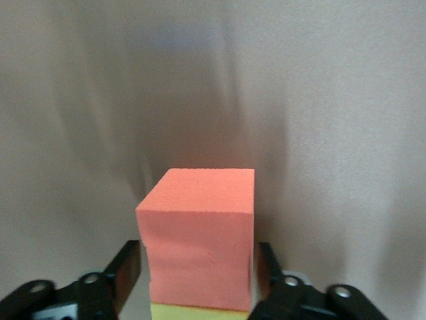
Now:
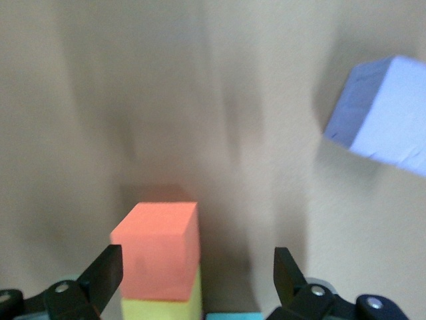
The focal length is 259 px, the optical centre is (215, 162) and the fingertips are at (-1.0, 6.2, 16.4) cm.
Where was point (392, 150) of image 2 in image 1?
out of view
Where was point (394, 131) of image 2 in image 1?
out of view
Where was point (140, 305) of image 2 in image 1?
[178, 310]
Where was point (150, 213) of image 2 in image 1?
[190, 181]
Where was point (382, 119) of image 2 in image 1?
out of view
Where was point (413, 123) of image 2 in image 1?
out of view
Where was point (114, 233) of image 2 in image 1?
[140, 209]
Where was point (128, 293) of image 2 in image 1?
[162, 295]
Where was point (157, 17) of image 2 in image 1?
out of view
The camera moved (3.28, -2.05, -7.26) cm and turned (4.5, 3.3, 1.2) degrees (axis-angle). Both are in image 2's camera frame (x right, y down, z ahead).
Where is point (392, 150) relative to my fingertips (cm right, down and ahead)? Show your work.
Match in image 1: out of view, so can't triangulate
Estimated depth ~ 16.3 cm
Right of the camera ~ 11.3 cm
Down from the camera ~ -0.8 cm
Offset = (right, down, depth) - fingertips = (11.3, -0.8, 16.3) - (-1.0, 6.2, 16.4) = (12.3, -7.0, -0.1) cm
Between the fingers? no
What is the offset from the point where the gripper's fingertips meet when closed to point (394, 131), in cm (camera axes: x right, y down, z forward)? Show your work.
Match in image 1: out of view, so can't triangulate
Estimated depth ~ 15.9 cm
Right of the camera = (x - centre x) * depth / focal length = (394 - 215) * 15.9 / 259 = 11.0 cm
Down from the camera = (y - centre y) * depth / focal length = (131 - 162) * 15.9 / 259 = -1.9 cm
Offset = (right, down, depth) - fingertips = (11.0, -1.9, 15.9) - (-1.0, 6.2, 16.4) = (12.0, -8.1, -0.5) cm
Between the fingers? no
